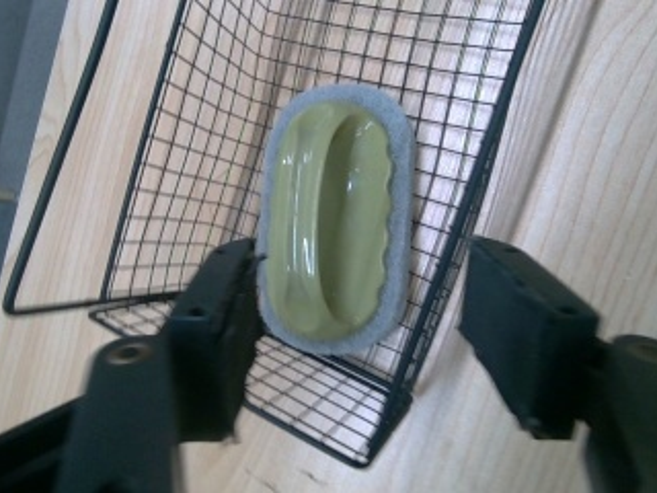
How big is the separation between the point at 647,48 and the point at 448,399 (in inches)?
7.24

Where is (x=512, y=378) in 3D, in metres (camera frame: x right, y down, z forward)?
(0.034, 0.024, 0.082)

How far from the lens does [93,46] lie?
0.153 meters

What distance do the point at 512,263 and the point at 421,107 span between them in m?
0.161

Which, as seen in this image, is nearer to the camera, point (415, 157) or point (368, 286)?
point (368, 286)

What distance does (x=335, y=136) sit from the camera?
0.660 feet

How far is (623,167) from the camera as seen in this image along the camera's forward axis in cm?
19.9

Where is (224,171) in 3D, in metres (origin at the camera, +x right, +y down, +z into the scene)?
(-0.064, -0.046, 0.274)

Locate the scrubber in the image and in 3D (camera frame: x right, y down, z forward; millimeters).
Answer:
(333,206), at (2, -18, 202)

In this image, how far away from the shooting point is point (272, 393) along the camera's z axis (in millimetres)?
264

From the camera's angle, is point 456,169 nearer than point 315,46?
Yes

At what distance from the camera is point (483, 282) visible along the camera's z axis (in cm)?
9.3

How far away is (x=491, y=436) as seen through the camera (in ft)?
0.718

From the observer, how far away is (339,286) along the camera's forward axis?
205mm

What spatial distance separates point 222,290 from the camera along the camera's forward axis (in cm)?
8.1

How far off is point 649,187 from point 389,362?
5.66 inches

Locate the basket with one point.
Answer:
[167,132]

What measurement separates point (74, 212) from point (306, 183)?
0.747ft
